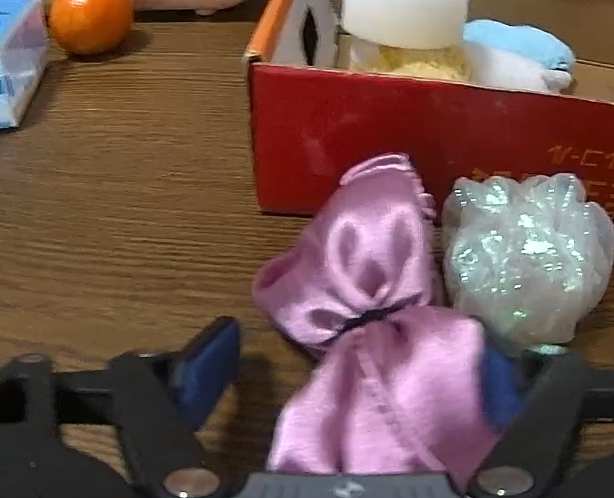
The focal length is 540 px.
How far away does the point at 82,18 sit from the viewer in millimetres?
324

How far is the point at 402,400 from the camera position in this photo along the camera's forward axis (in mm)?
114

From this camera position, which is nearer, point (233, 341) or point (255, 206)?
point (233, 341)

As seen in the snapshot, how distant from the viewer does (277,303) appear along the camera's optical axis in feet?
0.472

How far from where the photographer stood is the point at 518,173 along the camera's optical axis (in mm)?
199

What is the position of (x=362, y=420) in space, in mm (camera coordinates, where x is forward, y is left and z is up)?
(113, -12, -38)

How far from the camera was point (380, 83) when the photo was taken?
0.583ft

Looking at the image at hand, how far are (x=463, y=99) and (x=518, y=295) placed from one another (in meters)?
0.072

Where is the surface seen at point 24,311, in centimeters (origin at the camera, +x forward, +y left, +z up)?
(18.4, 10.8, -2.6)

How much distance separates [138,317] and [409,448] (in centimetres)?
11.5

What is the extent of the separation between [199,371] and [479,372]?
63 millimetres

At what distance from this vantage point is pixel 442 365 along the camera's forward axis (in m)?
0.117

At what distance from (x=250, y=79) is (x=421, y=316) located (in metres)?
0.107

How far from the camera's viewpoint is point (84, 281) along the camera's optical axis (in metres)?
0.198

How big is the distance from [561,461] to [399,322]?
2.54 inches

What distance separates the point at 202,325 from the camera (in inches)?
7.29

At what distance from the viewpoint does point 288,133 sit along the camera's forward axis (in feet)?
0.647

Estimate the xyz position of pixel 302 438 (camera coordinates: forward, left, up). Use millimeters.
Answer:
(112, 2, -41)

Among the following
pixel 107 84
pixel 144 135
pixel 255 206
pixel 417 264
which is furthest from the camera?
pixel 107 84

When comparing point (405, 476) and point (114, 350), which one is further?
point (114, 350)

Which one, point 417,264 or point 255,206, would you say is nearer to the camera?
point 417,264

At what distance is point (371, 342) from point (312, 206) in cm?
10.7

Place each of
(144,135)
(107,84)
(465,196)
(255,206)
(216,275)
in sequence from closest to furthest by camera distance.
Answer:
(465,196) → (216,275) → (255,206) → (144,135) → (107,84)
